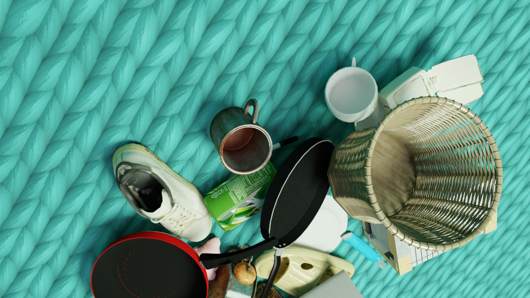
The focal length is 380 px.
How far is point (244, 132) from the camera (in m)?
0.611
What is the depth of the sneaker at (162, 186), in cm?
67.2
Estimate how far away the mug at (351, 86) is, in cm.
69.8
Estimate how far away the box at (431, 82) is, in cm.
73.0
